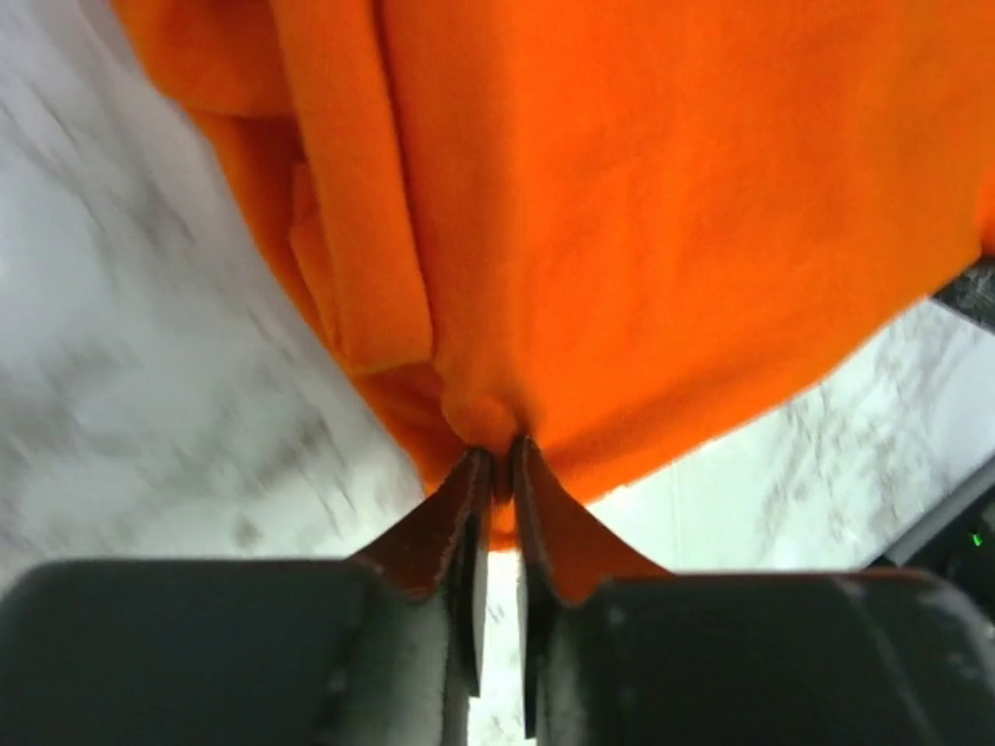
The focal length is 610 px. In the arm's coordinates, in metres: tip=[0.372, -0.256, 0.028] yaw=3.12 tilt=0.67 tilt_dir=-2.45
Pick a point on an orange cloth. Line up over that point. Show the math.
Orange cloth: at (596, 226)
Going straight down, the gripper lands at: (499, 451)
Error right in the picture ≈ 0.030 m
Error up in the picture ≈ 0.051 m
Picture right, in the arm's axes = (cos(yaw), sin(yaw)) = (cos(3.12), sin(3.12)) = (-1.000, 0.022)
Picture up, in the arm's axes = (-sin(yaw), cos(yaw)) = (-0.022, -1.000)
Move = error right × picture right + error up × picture up = 0.030 × (-1.000, 0.022) + 0.051 × (-0.022, -1.000) = (-0.031, -0.050) m
Goal = tip + move = (0.372, -0.256) + (-0.031, -0.050) = (0.341, -0.306) m
Distance to move = √((-0.031)² + (-0.050)²) = 0.059 m
Lined up already (within 0.02 m)? 0.059 ≥ 0.02, so no
